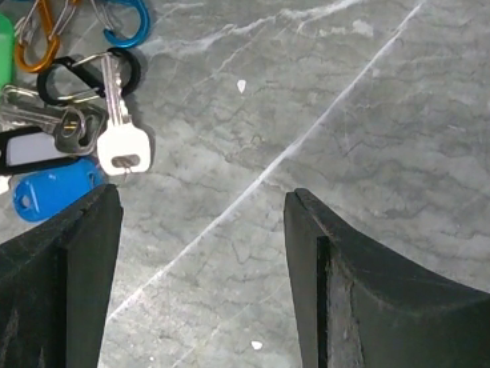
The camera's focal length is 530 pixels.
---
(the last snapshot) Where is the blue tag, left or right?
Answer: left
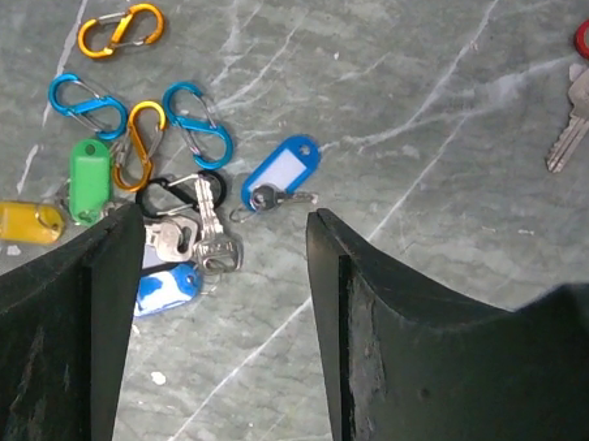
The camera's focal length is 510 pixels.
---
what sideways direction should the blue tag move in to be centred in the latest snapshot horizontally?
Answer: right
